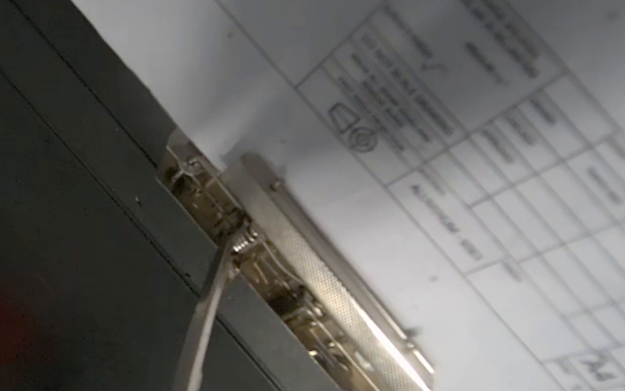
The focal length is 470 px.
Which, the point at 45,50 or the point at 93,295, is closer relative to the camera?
the point at 45,50

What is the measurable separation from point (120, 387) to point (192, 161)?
0.408 feet

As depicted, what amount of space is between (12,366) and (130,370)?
0.11 metres

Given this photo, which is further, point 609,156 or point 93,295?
point 93,295

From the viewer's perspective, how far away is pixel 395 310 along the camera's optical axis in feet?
0.41

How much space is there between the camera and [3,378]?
252 mm

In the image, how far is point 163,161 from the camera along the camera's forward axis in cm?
12.8

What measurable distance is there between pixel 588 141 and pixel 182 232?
3.63 inches

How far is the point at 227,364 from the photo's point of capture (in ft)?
0.52

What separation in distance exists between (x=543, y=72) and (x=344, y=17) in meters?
0.03

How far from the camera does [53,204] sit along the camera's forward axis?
6.04 inches

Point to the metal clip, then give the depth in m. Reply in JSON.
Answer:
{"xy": [322, 283], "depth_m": 0.128}

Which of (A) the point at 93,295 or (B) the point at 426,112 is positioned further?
(A) the point at 93,295

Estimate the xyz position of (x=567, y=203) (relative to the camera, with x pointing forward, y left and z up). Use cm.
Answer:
(10.3, -4.2, -0.2)

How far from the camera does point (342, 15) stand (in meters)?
0.10

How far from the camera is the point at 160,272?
0.15 m

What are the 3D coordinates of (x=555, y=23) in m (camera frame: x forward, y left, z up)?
(0.091, -0.035, 0.025)

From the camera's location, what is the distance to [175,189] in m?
0.13
